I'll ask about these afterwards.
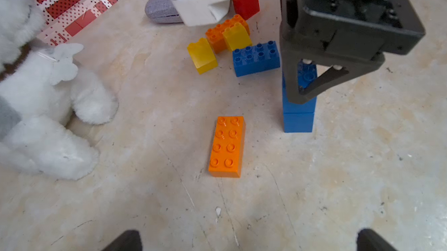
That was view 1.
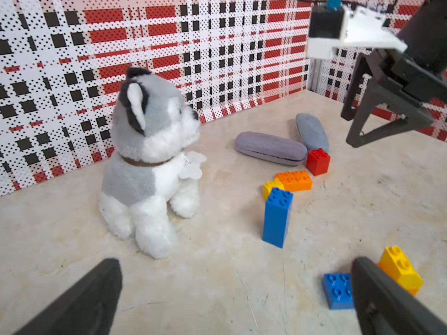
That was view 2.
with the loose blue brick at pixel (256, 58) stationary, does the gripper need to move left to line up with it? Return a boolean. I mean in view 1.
False
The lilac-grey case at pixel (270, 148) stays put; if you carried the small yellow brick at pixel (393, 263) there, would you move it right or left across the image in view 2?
Left
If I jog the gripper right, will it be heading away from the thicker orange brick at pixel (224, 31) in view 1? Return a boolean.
True
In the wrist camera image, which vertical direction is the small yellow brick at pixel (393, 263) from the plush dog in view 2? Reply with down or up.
Down
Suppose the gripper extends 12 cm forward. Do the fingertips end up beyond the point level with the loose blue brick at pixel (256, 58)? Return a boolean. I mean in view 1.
False
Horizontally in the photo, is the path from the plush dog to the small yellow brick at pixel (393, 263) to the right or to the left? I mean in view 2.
Right
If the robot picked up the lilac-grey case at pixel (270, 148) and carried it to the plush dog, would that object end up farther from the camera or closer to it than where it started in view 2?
Closer
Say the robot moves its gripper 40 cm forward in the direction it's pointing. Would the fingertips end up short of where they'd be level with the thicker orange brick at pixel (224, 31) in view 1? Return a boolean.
False
